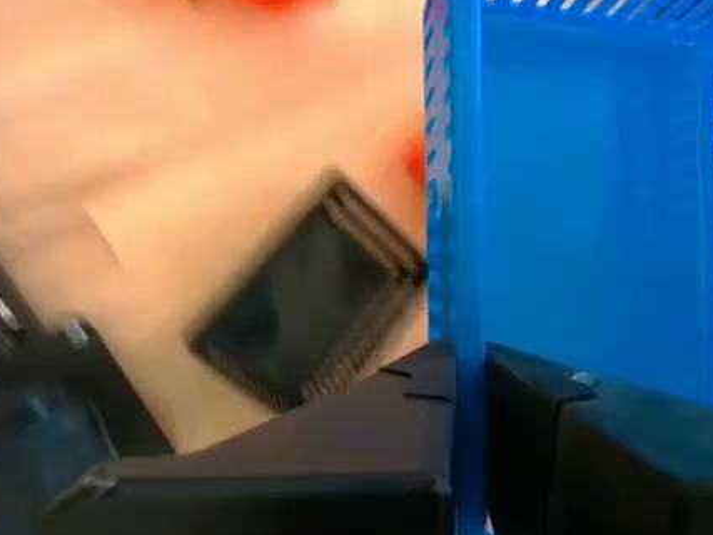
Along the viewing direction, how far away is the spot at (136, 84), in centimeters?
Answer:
37.8 centimeters
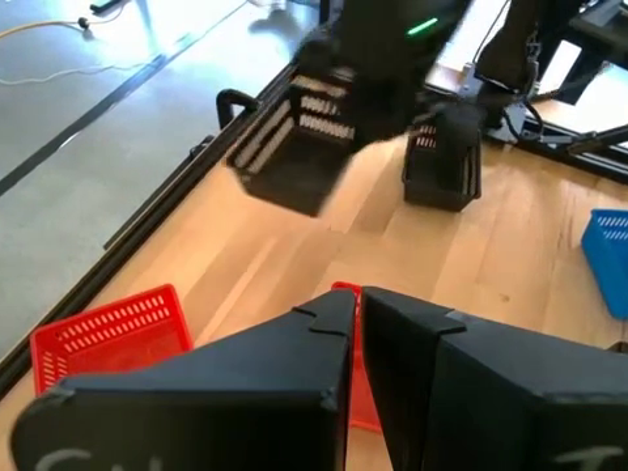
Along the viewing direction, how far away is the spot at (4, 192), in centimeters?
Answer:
163.7 centimeters
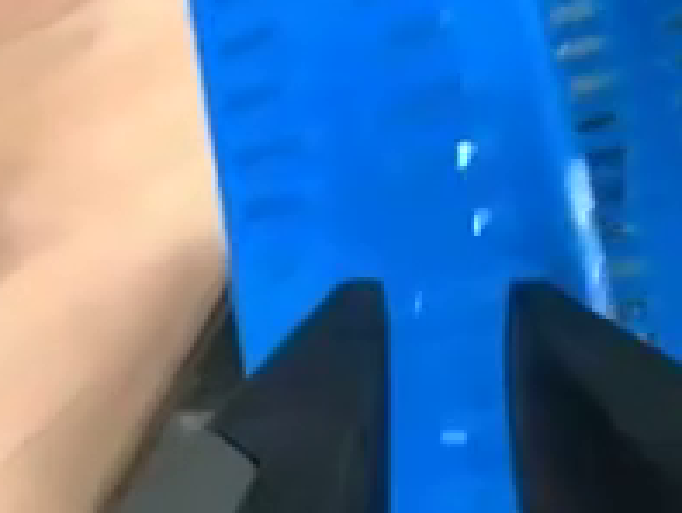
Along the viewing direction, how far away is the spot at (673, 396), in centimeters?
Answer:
8.2 centimeters
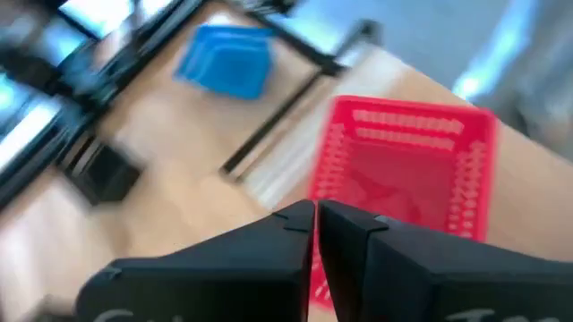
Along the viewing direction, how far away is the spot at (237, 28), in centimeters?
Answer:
51.6 centimeters
